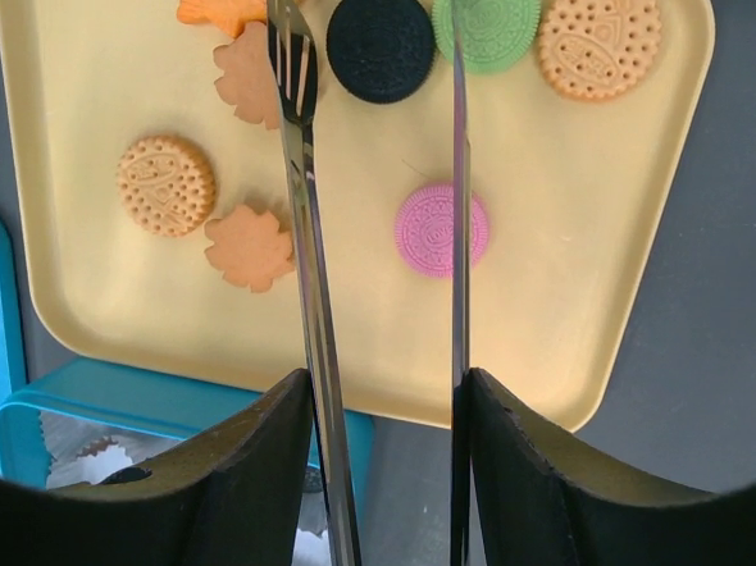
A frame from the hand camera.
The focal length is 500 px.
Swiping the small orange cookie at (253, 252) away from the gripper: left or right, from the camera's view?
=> Left
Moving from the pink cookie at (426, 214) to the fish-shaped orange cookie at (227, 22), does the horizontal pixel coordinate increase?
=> No
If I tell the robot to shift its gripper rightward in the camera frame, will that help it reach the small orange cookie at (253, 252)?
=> No
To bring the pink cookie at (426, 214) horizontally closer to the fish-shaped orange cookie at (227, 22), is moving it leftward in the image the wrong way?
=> No
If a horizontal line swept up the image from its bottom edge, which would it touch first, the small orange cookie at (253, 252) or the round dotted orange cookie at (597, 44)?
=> The small orange cookie
